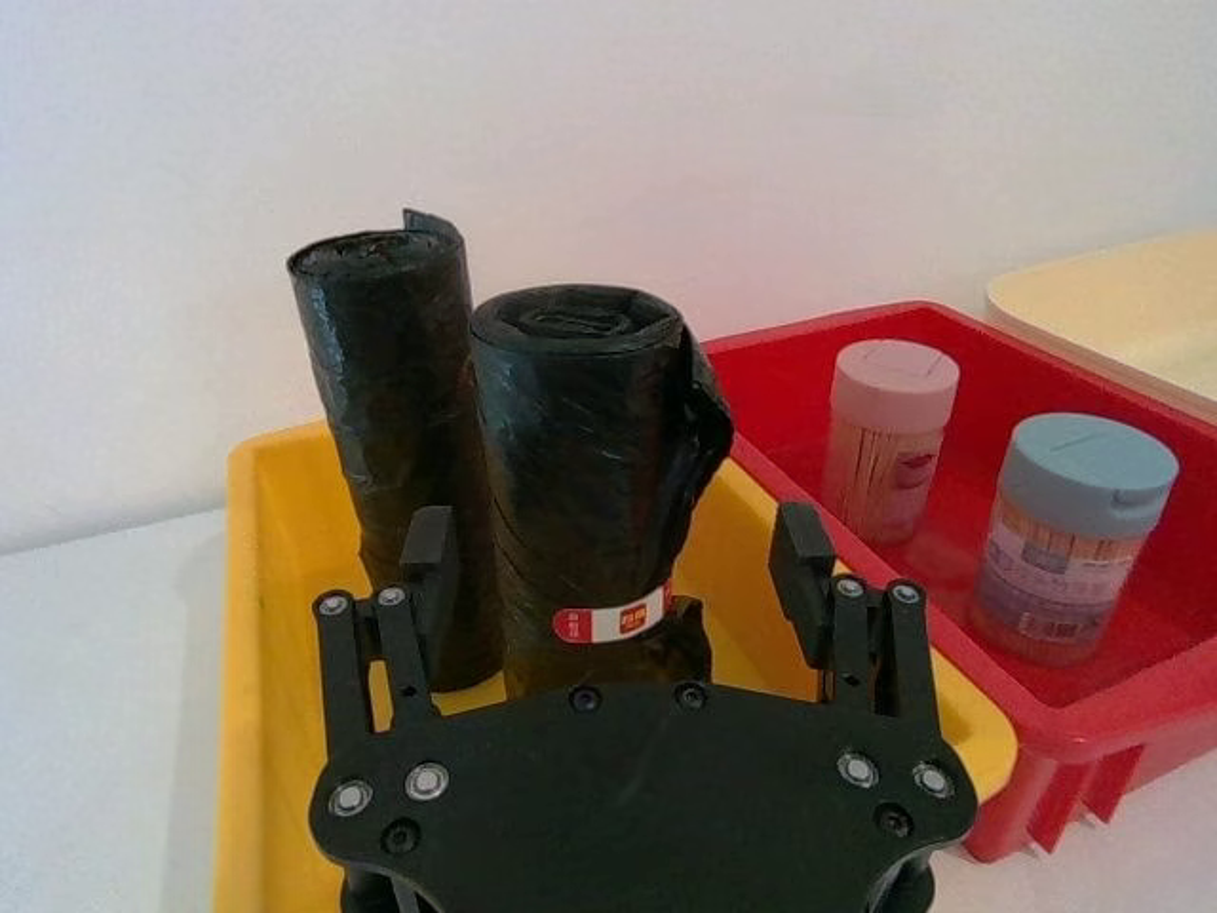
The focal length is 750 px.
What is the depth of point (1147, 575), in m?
0.321
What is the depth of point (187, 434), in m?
0.351
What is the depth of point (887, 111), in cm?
44.2
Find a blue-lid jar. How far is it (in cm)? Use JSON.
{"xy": [1075, 531], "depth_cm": 25.4}
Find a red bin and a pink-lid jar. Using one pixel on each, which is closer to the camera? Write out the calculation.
Red bin: pixel (1122, 731), depth ≈ 18.9 cm
Pink-lid jar: pixel (890, 436), depth ≈ 31.7 cm
Depths: 18.9 < 31.7
Answer: red bin
